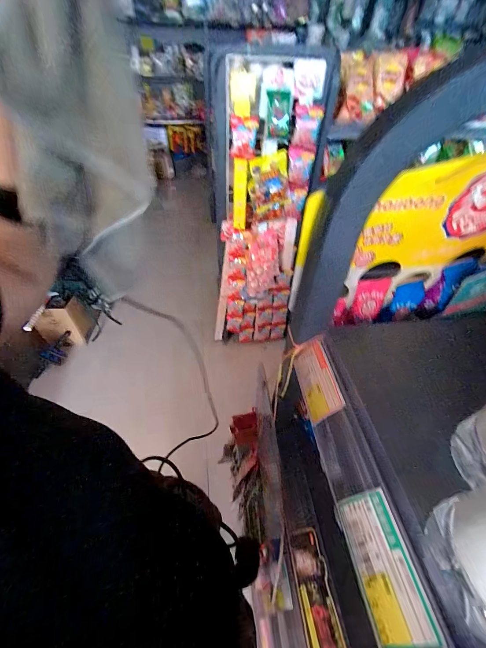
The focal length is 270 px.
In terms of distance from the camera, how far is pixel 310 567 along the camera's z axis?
33.1 centimetres

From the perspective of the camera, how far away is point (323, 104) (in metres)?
0.986

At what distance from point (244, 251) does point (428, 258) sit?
1.100m

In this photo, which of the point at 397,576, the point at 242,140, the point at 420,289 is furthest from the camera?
the point at 242,140

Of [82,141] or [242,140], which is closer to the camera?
[82,141]

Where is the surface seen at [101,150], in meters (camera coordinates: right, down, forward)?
(-0.103, -0.126, 0.198)

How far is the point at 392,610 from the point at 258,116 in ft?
4.098

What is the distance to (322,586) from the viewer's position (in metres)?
0.314

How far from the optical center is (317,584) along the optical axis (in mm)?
318

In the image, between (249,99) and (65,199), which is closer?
(65,199)

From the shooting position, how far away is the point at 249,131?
1.024m

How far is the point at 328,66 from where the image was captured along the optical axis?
91.5cm

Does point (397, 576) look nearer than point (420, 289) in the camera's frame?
Yes

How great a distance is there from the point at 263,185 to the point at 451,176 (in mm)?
1021

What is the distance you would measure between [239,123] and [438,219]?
1.055 metres

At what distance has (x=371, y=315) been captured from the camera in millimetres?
313

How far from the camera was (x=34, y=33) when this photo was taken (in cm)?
16.5

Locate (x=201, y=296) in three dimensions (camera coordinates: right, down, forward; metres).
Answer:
(-0.284, -0.191, 1.876)

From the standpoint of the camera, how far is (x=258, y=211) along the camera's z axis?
1.175 metres

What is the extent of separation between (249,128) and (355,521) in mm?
1191

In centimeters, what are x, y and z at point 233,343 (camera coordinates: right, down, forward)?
(-6.6, 13.0, 182.3)

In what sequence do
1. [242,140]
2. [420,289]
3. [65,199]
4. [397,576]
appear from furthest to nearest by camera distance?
[242,140] → [420,289] → [65,199] → [397,576]

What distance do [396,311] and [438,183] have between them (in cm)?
15.0
